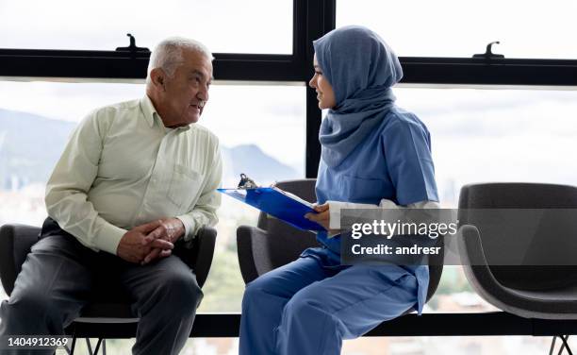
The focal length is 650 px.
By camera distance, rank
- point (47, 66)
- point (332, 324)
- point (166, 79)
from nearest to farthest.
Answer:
1. point (332, 324)
2. point (166, 79)
3. point (47, 66)

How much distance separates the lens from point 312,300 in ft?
6.44

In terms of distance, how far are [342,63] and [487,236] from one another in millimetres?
1170

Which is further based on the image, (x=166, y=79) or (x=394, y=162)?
(x=166, y=79)

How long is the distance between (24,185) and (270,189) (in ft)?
5.88

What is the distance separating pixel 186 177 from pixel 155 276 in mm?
461

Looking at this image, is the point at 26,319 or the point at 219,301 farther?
the point at 219,301

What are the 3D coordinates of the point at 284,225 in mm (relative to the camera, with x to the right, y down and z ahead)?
(-18, 208, 2834)

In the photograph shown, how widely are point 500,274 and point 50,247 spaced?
189cm

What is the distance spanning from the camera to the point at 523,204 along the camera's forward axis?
116 inches

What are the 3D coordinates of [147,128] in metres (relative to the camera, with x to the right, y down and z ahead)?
(-0.57, -0.20, 2.63)

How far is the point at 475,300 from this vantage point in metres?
3.33

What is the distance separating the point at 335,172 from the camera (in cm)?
234

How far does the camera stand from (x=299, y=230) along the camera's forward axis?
2.85m

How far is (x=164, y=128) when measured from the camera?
2650mm

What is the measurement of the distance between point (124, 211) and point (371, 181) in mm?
985

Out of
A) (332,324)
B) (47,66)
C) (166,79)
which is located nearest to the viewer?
(332,324)

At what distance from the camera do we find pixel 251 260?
8.34 feet

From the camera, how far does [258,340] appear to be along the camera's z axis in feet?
7.10

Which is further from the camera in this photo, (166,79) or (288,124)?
(288,124)

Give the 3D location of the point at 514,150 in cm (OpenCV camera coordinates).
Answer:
(117, -14, 338)

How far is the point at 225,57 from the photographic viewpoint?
3227mm

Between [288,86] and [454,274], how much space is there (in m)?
1.28
